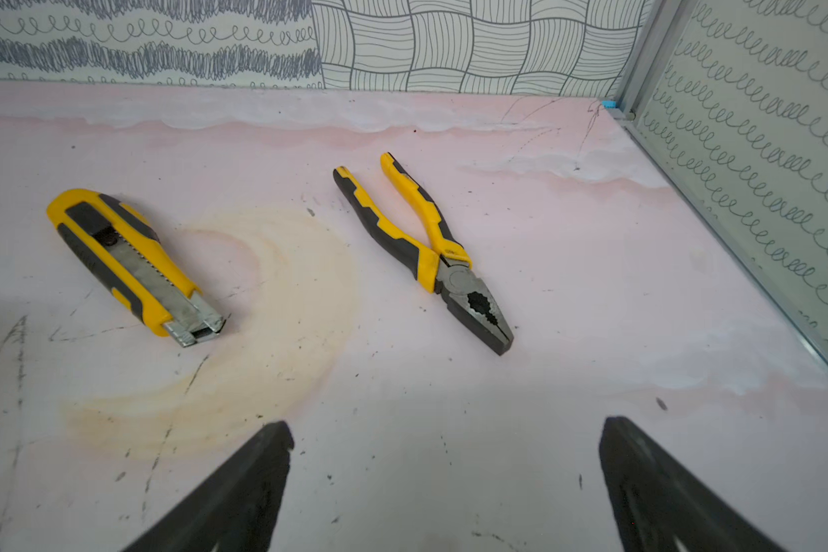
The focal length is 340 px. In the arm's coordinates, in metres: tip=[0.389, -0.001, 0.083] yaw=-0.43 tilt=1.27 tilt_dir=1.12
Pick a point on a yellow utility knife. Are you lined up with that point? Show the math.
Yellow utility knife: at (133, 263)
Where the gripper would land if it went straight down: (430, 499)
Error right in the picture ≈ -0.174 m
Error up in the picture ≈ 0.095 m
Picture right, in the arm's axes = (cos(yaw), sin(yaw)) = (cos(-0.43), sin(-0.43)) = (0.909, -0.417)
Picture up, in the arm's axes = (-sin(yaw), cos(yaw)) = (0.417, 0.909)
Move = error right · picture right + error up · picture up = -0.174 · (0.909, -0.417) + 0.095 · (0.417, 0.909) = (-0.119, 0.159) m
Target = tip + move = (0.389, -0.001) + (-0.119, 0.159) = (0.270, 0.158) m
Length of the move = √((-0.119)² + 0.159²) = 0.199 m
Lined up (within 0.02 m)? 0.199 ≥ 0.02, so no
